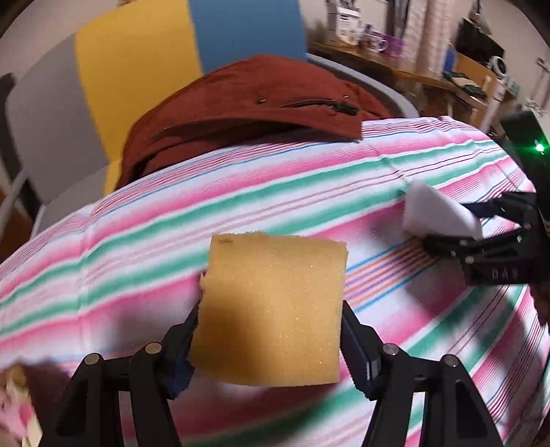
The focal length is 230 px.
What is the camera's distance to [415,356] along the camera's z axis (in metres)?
0.119

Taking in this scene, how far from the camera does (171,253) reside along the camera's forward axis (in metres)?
0.170

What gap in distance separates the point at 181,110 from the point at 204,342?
0.282 metres

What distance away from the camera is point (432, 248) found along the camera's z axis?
0.165 metres

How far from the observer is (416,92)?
0.807 metres

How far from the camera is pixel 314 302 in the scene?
9.4 centimetres

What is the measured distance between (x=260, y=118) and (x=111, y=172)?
1.991ft

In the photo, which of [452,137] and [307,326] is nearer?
[307,326]

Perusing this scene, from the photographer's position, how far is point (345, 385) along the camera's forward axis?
111 millimetres

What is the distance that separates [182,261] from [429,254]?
0.216 m

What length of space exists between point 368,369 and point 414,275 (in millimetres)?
128

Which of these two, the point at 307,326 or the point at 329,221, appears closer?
the point at 307,326

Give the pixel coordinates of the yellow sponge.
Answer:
[272, 310]

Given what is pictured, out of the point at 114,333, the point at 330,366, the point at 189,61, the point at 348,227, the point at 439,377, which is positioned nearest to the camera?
the point at 439,377

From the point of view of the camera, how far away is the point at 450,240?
5.73 inches

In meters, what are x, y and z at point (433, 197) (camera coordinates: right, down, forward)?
(0.156, -0.029, 0.182)

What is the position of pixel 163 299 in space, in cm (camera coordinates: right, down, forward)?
(-8.3, 5.5, 14.5)

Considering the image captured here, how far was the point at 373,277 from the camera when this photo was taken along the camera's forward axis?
0.523 ft
